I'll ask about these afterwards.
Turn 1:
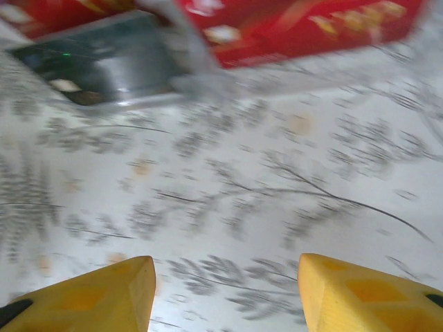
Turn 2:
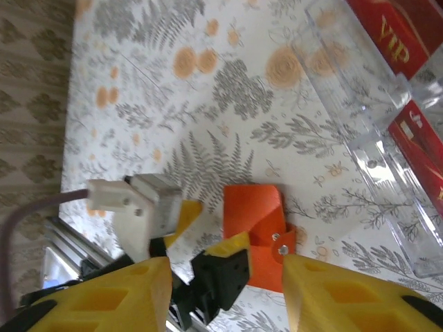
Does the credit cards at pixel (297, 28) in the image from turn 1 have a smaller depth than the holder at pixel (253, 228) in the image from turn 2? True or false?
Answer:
true
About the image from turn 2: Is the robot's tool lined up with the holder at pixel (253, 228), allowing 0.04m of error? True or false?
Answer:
false
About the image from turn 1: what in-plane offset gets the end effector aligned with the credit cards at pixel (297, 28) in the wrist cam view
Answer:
right: 0.029m; up: 0.076m
